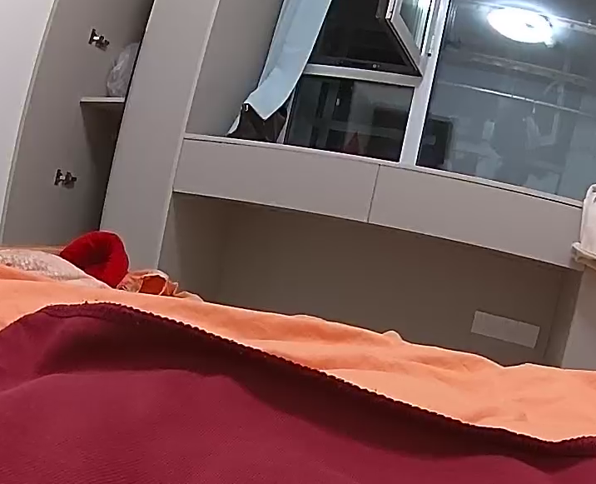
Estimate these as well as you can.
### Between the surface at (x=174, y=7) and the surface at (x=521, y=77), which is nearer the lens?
That's the surface at (x=174, y=7).

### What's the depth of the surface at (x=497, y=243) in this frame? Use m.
1.77 m.

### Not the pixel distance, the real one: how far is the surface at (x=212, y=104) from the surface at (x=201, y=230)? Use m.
They're about 0.48 m apart.

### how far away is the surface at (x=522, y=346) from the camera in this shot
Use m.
Its depth is about 2.19 m.

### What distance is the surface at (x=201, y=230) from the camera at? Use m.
I'd estimate 2.34 m.

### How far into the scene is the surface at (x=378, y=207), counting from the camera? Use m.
Roughly 1.90 m.

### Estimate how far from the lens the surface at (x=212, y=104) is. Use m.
I'd say 2.24 m.

